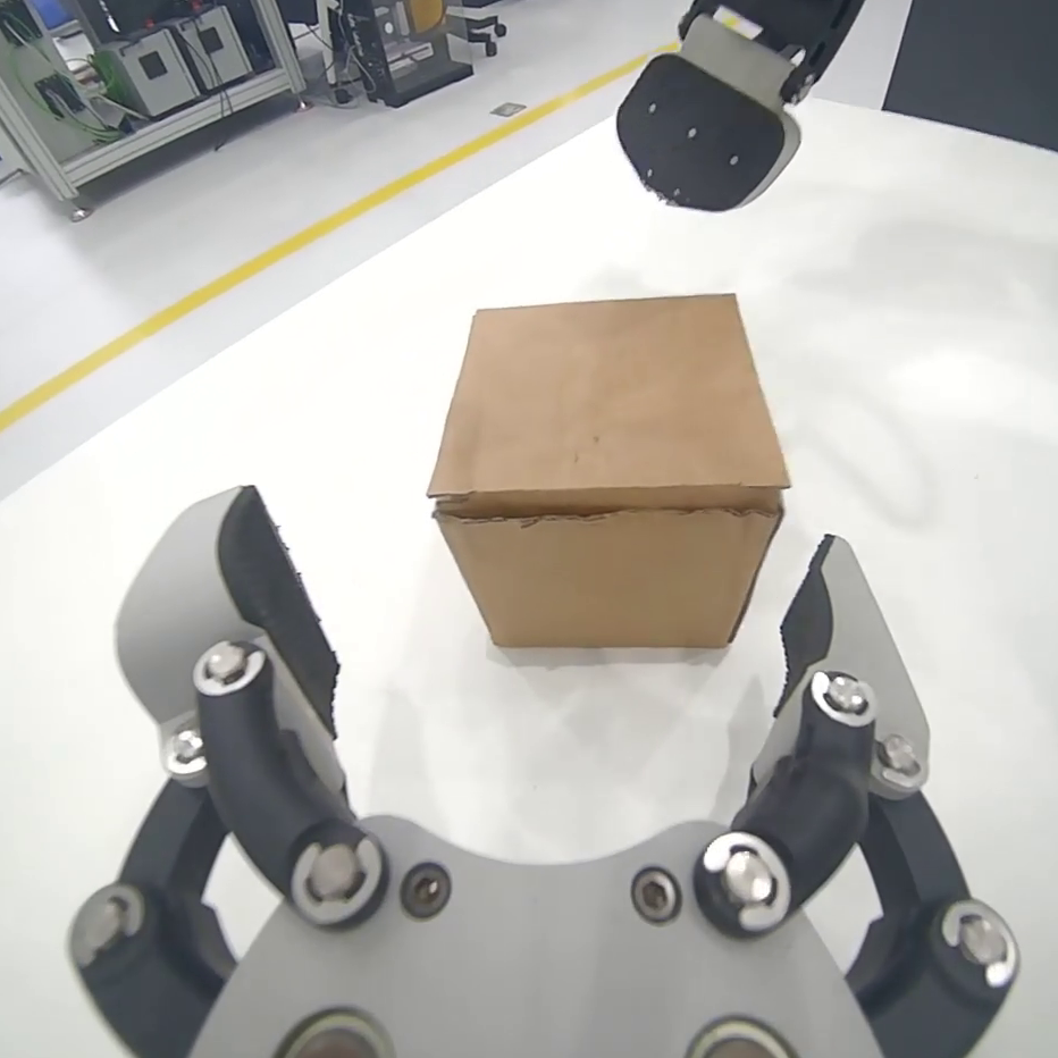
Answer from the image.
How much jaw opening does the box seen at 606,487 require? Reply in plain English. Maybe 80 mm.
How far does the camera sit from the box seen at 606,487? Reply in plain English. Roughly 121 mm from the viewpoint.
